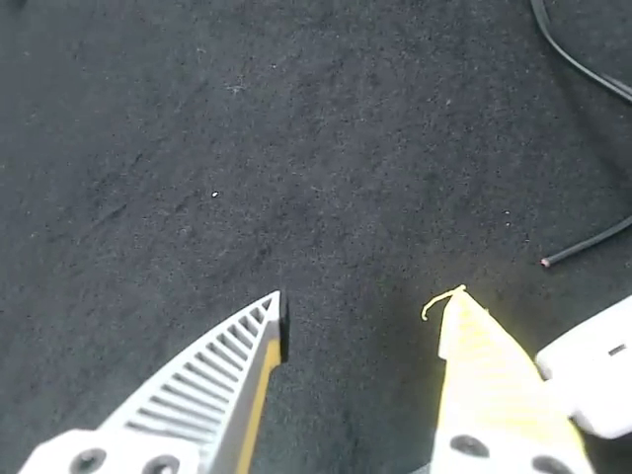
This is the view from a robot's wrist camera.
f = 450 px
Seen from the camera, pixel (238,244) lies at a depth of 182 mm.
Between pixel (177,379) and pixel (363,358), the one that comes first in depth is pixel (177,379).
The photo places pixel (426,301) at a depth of 163 mm.
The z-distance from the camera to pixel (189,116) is 202 mm.
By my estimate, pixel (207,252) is 184 mm from the camera.
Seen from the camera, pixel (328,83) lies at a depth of 192 mm.
